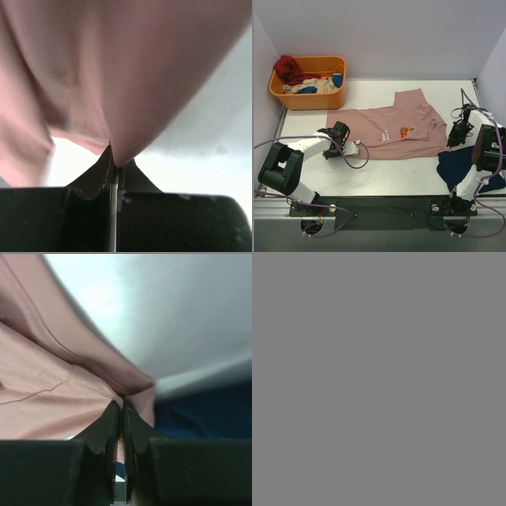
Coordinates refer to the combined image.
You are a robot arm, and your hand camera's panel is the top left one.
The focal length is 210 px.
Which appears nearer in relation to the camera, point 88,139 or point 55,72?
point 55,72

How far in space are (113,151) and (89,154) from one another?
0.058 m

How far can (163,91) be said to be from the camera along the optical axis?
99 millimetres

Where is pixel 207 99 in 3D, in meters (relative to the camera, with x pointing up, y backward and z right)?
(0.012, -0.097, 0.038)

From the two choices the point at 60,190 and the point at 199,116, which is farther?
the point at 199,116

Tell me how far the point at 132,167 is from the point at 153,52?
0.054 meters

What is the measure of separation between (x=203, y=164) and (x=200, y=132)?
4.1 cm

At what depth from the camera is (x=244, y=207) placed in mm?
202

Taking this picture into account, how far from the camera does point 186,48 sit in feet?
0.259

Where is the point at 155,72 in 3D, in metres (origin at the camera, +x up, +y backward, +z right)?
(0.024, -0.092, 0.013)

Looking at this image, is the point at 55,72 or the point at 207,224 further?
the point at 55,72

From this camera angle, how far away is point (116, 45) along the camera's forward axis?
0.281 feet

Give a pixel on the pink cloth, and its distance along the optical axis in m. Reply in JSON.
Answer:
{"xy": [117, 78], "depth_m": 0.100}

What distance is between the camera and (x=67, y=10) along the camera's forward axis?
3.13 inches

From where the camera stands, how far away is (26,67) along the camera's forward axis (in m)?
0.111

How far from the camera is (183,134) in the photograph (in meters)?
0.125

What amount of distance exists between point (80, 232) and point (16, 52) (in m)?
0.095

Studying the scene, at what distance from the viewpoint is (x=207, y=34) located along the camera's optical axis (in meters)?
0.073
